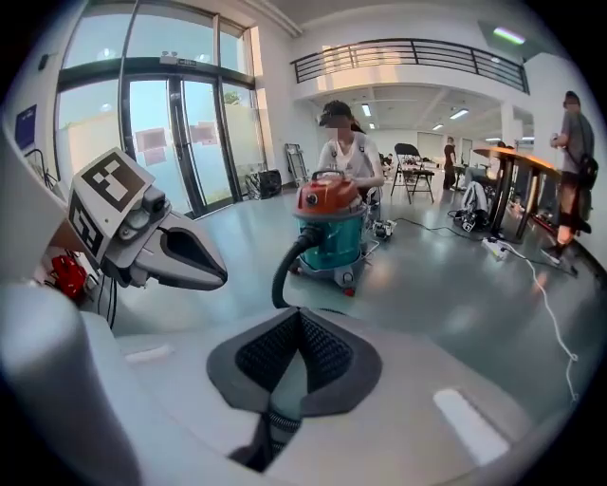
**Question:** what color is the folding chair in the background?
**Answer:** the folding chair is black.

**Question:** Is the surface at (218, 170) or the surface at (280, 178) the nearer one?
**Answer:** The surface at (218, 170) is closer to the camera.

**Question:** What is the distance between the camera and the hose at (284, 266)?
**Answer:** Depth: 0.42 metres.

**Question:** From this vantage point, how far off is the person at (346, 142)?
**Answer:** Looks like 0.88 metres.

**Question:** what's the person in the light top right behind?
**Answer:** the vacuum cleaner

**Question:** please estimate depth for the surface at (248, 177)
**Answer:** Close to 2.56 metres.

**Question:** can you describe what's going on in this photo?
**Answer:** it's a fisheye view of a big indoor space with a shiny floor, tall glass doors on the left and a railing up above. someone in a cap and a light top is right behind a vacuum cleaner, with more people and some furniture further back. gripper jaws are in the foreground, and another gripper with black and white markers is on the left.

